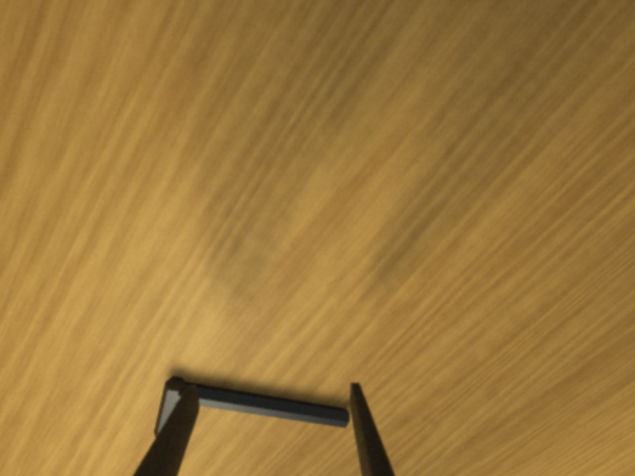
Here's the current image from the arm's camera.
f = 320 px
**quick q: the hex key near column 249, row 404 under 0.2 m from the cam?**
yes

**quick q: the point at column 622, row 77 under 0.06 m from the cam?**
no

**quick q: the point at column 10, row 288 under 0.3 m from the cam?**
yes

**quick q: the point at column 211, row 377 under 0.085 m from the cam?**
no

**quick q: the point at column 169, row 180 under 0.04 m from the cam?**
no

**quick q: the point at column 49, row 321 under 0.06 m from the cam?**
no

